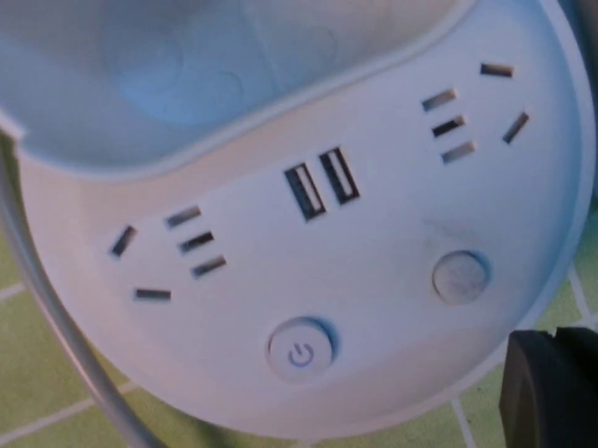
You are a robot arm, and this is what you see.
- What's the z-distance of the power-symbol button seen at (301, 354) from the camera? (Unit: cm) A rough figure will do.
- 14 cm
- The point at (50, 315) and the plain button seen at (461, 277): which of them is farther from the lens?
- the point at (50, 315)
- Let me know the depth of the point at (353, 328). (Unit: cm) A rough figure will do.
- 14 cm
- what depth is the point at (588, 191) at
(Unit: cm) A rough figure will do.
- 14 cm
